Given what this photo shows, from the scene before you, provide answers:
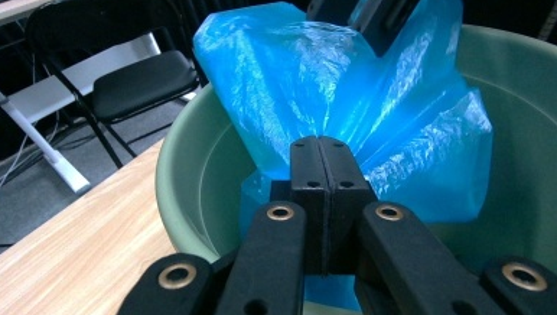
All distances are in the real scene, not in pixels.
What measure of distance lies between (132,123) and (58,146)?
1.478 feet

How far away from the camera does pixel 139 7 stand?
908mm

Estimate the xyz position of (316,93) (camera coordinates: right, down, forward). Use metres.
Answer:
(0.019, -0.032, 0.155)

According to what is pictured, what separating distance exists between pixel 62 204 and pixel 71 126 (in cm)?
64.0

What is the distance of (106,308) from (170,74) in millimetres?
988

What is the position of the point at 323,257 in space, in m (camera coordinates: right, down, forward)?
(0.012, 0.027, 0.084)

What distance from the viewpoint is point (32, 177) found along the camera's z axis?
1638mm

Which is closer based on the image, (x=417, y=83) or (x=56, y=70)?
(x=417, y=83)

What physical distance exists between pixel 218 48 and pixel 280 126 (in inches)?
2.39

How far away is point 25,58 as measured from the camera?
5.136ft

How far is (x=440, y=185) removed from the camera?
134 millimetres

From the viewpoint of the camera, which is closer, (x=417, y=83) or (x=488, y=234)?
(x=417, y=83)

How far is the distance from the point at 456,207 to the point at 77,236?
1.449 ft

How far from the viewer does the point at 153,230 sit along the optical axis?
1.278 ft

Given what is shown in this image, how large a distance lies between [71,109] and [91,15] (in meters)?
1.209

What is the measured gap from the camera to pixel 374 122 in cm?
14.9

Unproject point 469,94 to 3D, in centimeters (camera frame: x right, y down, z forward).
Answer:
(9.8, -3.2, 15.7)

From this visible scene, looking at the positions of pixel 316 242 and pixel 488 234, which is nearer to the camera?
pixel 316 242

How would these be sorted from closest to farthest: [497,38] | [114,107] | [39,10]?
[497,38] < [39,10] < [114,107]

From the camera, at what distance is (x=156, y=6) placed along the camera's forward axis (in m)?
0.923

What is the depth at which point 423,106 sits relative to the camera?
0.510 ft

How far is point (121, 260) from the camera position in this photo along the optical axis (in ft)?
1.199

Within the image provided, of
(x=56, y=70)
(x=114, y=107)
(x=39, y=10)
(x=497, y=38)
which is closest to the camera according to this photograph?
(x=497, y=38)
